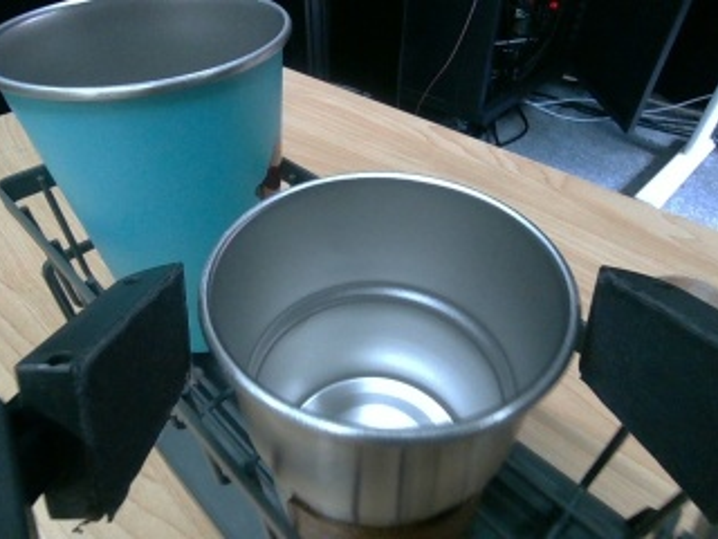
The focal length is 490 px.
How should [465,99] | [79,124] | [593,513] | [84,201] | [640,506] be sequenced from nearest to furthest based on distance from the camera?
[79,124], [84,201], [593,513], [640,506], [465,99]

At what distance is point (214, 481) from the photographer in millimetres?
183

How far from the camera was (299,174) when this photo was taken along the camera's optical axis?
0.612 feet

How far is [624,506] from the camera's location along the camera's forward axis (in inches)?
7.76

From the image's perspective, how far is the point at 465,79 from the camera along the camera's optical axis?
1514mm

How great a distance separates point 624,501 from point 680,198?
4.863 ft

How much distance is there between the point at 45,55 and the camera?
0.474ft

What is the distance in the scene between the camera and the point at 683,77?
1.688 metres

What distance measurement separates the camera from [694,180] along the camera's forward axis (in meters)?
1.482

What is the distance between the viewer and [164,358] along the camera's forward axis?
0.080 metres

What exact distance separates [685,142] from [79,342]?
6.558 feet

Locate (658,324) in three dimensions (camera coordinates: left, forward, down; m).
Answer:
(-0.045, 0.075, 0.008)

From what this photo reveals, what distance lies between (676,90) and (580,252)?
1801 millimetres

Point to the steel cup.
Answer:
(389, 346)

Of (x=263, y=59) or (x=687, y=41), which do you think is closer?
(x=263, y=59)

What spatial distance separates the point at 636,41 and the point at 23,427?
1.719 metres

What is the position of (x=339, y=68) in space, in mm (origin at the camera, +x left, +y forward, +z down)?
(70, 1712, -708)

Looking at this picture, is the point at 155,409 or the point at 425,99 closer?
the point at 155,409
